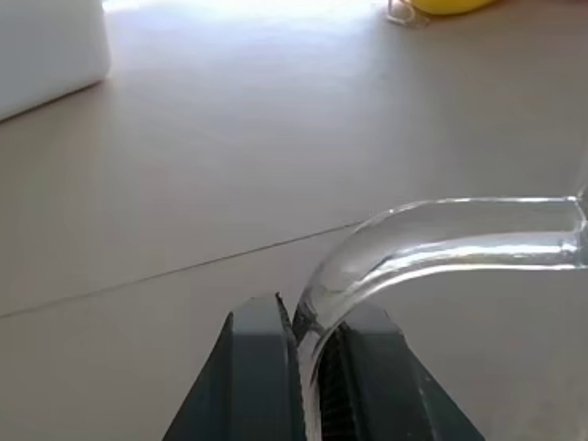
<question>depth from camera for the spot at pixel (301, 91)</question>
<answer>13.4 inches</answer>
<question>the spot at pixel (24, 349) vs the spot at pixel (293, 93), which is further away</question>
<answer>The spot at pixel (293, 93)</answer>
<question>What depth does the camera see the spot at pixel (416, 382) at?</question>
<answer>2.9 inches</answer>
